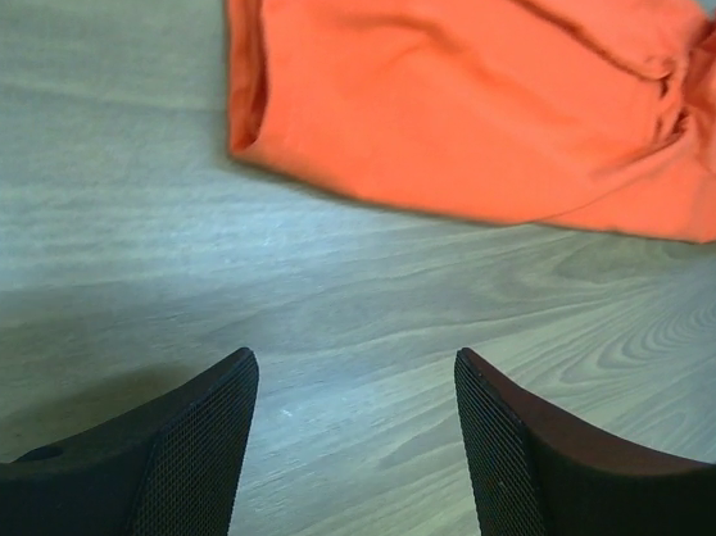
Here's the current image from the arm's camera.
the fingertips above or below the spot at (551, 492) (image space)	Above.
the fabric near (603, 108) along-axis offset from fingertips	23.7 centimeters.
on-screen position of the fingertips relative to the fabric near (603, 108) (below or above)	Below.
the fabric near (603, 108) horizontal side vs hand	Right.
